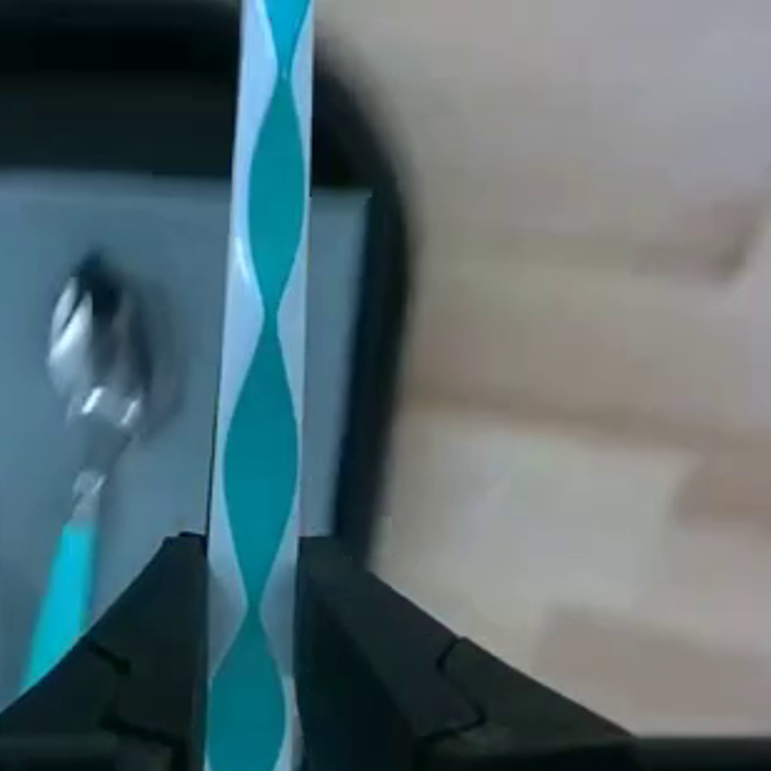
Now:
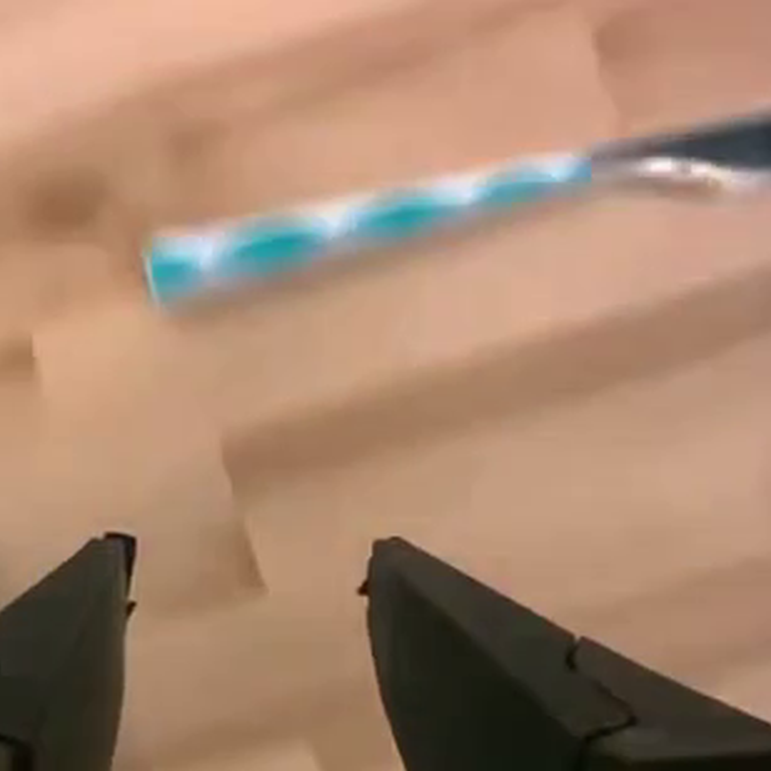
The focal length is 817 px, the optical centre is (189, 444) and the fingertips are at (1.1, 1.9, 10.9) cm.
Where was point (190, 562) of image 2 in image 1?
[669, 220]
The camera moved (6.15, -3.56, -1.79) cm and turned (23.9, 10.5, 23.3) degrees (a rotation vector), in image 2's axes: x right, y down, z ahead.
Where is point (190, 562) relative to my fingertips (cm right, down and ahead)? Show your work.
Match in image 1: (669, 220)
Lens distortion: small
With the camera's turn undone = (669, 220) rotated by (-23.9, -10.5, -23.3) degrees = (421, 441)
Shift in x = 421 − 190 = 231 px
Pixels from centre = 421 − 189 = 232 px
Depth = (focal length × move right − pixels from centre × move ahead) / shift = (817 × 6.15 − 232 × (-1.79)) / 231 = (5024.55 − (-415.28)) / 231 = 5439.83 / 231 = 23.5 cm
Right of the camera = (x − centre x) × depth / focal length = (190 − 189) × 23.5 / 817 = 0.0 cm
Down from the camera = (y − centre y) × depth / focal length = (562 − 444) × 23.5 / 817 = 3.4 cm
From the fingertips = (right, down, depth) − fingertips = (0.0, 3.4, 23.5) − (1.1, 1.9, 10.9) = (-1.1, 1.5, 12.6) cm
Between the fingers? no
